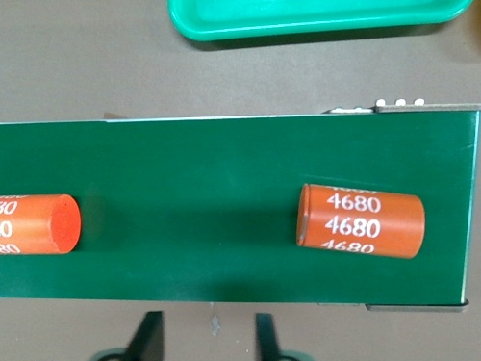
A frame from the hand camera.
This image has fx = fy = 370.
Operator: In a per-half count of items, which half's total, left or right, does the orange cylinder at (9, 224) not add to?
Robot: right
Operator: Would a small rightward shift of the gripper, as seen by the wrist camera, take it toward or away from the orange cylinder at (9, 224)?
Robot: away from
